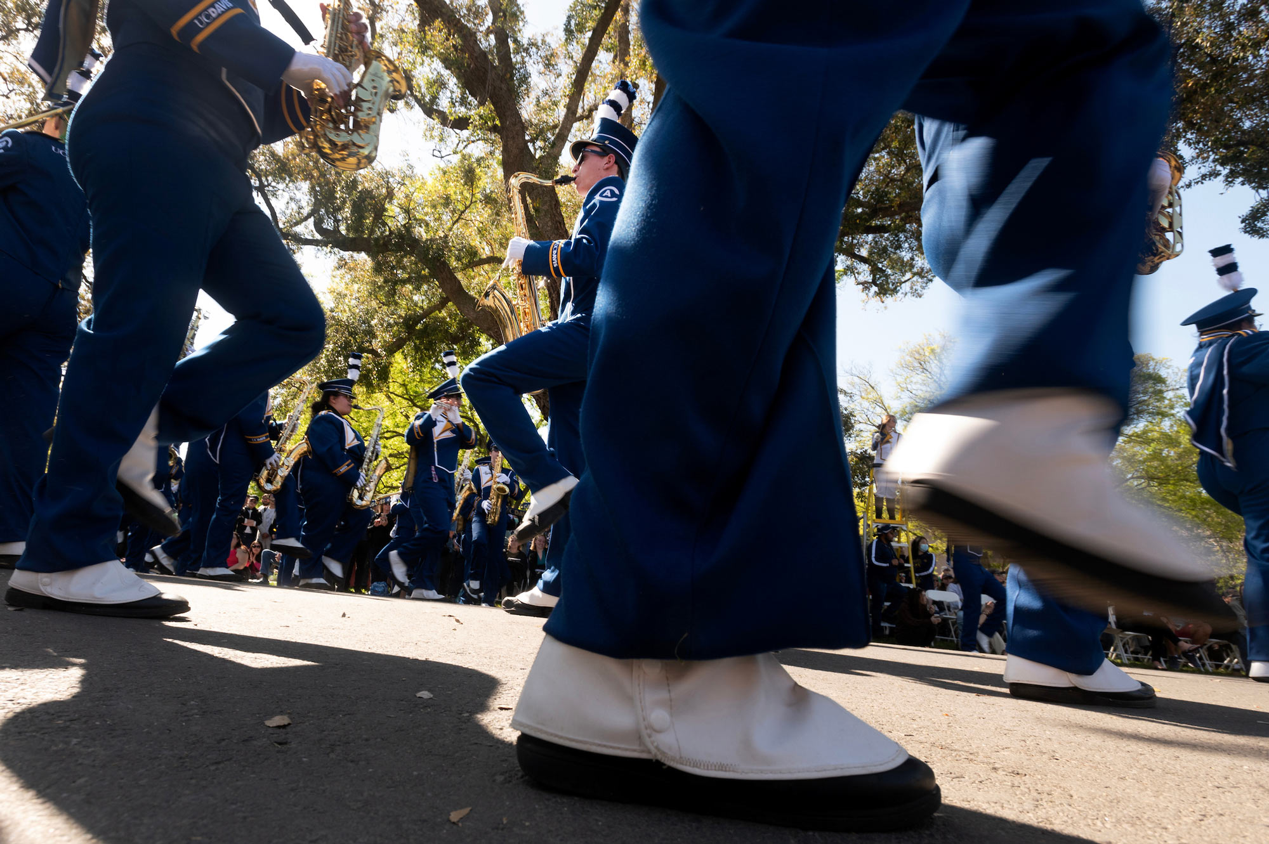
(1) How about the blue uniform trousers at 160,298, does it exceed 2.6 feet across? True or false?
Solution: False.
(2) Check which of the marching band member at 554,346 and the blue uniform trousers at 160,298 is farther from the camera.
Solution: marching band member
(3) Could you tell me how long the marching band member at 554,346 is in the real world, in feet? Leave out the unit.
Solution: 5.8
